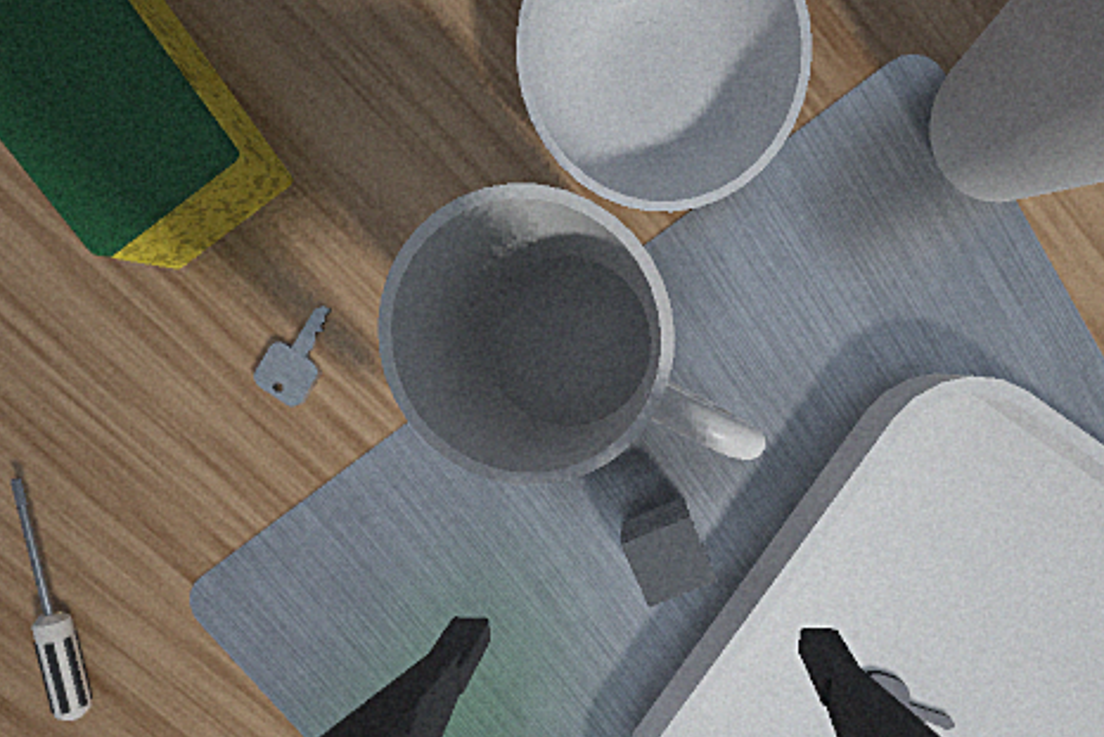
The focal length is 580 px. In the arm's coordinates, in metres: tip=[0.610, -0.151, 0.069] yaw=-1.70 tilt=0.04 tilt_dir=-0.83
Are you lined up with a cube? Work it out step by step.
Cube: at (666, 553)
Going straight down, the gripper lands at: (641, 561)
Gap right in the picture ~ 0.009 m
Gap up in the picture ~ 0.002 m
Picture right, in the arm's axes = (cos(yaw), sin(yaw)) = (cos(-1.70), sin(-1.70)) = (-0.129, -0.992)
Picture up, in the arm's axes = (-sin(yaw), cos(yaw)) = (0.992, -0.129)
Move = gap right * picture right + gap up * picture up = 0.009 * (-0.129, -0.992) + 0.002 * (0.992, -0.129) = (0.001, -0.009) m
New position = tip + move = (0.610, -0.151) + (0.001, -0.009) = (0.611, -0.160) m
Distance to move = sqrt(0.001**2 + (-0.009)**2) = 0.009 m
Lined up (within 0.02 m)? 0.009 < 0.02, so yes
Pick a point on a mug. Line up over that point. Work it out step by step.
Mug: at (536, 340)
Going straight down, the gripper lands at: (641, 561)
Gap right in the picture ~ -0.040 m
Gap up in the picture ~ 0.076 m
Picture right, in the arm's axes = (cos(yaw), sin(yaw)) = (cos(-1.70), sin(-1.70)) = (-0.129, -0.992)
Picture up, in the arm's axes = (-sin(yaw), cos(yaw)) = (0.992, -0.129)
Move = gap right * picture right + gap up * picture up = -0.040 * (-0.129, -0.992) + 0.076 * (0.992, -0.129) = (0.081, 0.030) m
New position = tip + move = (0.610, -0.151) + (0.081, 0.030) = (0.691, -0.121) m
Distance to move = sqrt(0.081**2 + 0.030**2) = 0.086 m
Lined up before moving (within 0.02 m)? 0.086 >= 0.02, so no
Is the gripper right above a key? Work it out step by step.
Key: at (292, 363)
Going straight down, the gripper lands at: (641, 561)
Gap right in the picture ~ -0.132 m
Gap up in the picture ~ 0.066 m
Picture right, in the arm's axes = (cos(yaw), sin(yaw)) = (cos(-1.70), sin(-1.70)) = (-0.129, -0.992)
Picture up, in the arm's axes = (-sin(yaw), cos(yaw)) = (0.992, -0.129)
Move = gap right * picture right + gap up * picture up = -0.132 * (-0.129, -0.992) + 0.066 * (0.992, -0.129) = (0.083, 0.122) m
New position = tip + move = (0.610, -0.151) + (0.083, 0.122) = (0.693, -0.029) m
Distance to move = sqrt(0.083**2 + 0.122**2) = 0.148 m
Lined up (within 0.02 m)? 0.148 >= 0.02, so no
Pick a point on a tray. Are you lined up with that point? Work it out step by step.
Tray: at (1027, 652)
Going straight down, the gripper lands at: (641, 561)
Gap right in the picture ~ 0.160 m
Gap up in the picture ~ -0.047 m
Picture right, in the arm's axes = (cos(yaw), sin(yaw)) = (cos(-1.70), sin(-1.70)) = (-0.129, -0.992)
Picture up, in the arm's axes = (-sin(yaw), cos(yaw)) = (0.992, -0.129)
Move = gap right * picture right + gap up * picture up = 0.160 * (-0.129, -0.992) + (-0.047) * (0.992, -0.129) = (-0.067, -0.153) m
New position = tip + move = (0.610, -0.151) + (-0.067, -0.153) = (0.543, -0.304) m
Distance to move = sqrt((-0.067)**2 + (-0.153)**2) = 0.167 m
Lined up (within 0.02 m)? 0.167 >= 0.02, so no
